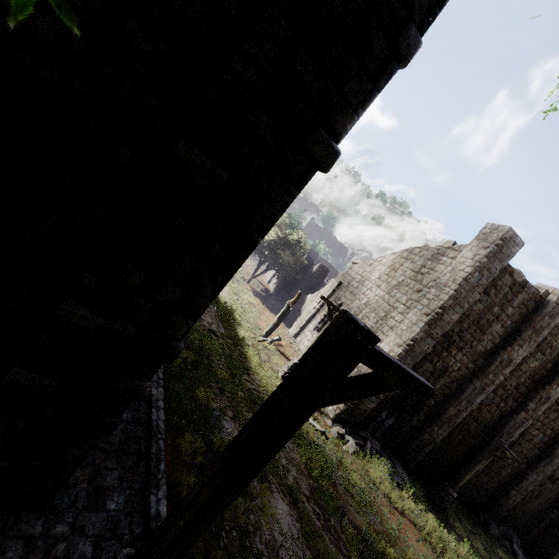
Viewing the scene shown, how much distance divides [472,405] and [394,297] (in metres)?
6.99

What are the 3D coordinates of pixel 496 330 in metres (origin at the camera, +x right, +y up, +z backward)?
(11.17, -2.65, -14.94)

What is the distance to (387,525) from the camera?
404 inches

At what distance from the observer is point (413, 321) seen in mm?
14390

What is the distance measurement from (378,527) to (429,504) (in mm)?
6679

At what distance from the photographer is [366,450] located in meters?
13.7

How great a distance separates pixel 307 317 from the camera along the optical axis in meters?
23.4

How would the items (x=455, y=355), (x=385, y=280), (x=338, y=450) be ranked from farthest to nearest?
(x=385, y=280) → (x=455, y=355) → (x=338, y=450)

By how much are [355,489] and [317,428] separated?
100 inches

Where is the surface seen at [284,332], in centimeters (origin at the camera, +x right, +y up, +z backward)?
(41, -424, -2332)

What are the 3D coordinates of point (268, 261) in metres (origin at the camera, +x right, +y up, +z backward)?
(-1.07, 1.72, -27.77)

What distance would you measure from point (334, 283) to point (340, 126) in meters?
20.4

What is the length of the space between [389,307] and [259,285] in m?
18.3

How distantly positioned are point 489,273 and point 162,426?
47.7 ft

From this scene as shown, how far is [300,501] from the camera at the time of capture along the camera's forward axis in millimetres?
8347

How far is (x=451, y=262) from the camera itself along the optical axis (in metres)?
14.9

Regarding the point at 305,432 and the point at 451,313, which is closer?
the point at 305,432

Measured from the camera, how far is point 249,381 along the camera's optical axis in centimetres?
1261

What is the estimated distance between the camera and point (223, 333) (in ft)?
49.7

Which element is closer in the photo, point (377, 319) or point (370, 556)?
point (370, 556)

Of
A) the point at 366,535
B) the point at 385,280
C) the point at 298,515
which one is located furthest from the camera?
the point at 385,280

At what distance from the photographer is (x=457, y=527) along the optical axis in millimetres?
14308

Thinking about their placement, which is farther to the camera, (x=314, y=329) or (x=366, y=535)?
(x=314, y=329)
